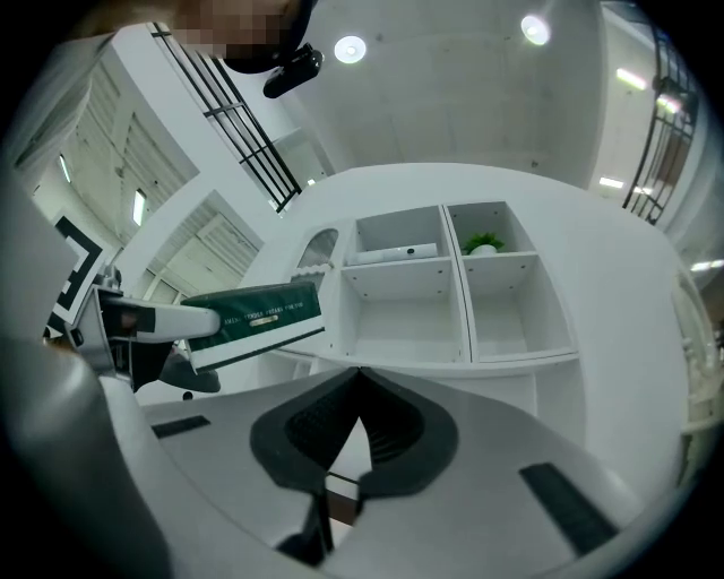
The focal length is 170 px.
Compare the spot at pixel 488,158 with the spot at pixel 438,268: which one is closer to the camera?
The spot at pixel 438,268.
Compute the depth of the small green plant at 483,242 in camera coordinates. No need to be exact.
21 inches.
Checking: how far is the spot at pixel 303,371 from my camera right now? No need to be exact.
27 inches.
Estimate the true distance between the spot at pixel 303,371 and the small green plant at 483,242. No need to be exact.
35 inches.
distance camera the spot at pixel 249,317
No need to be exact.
6 inches.
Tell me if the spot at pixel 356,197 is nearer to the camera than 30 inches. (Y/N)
N.
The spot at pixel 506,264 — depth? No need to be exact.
17 inches.
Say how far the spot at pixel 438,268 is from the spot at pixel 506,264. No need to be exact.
9 inches.
